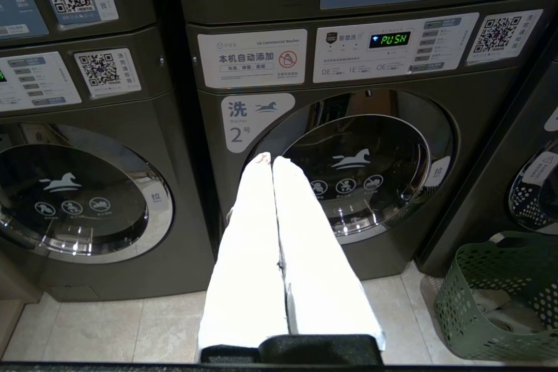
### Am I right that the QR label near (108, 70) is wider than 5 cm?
Yes

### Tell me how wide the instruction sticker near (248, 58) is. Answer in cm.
10.1 cm

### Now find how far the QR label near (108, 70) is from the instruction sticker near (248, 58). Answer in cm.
26.5 cm

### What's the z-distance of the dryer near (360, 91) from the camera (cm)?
68.9 cm

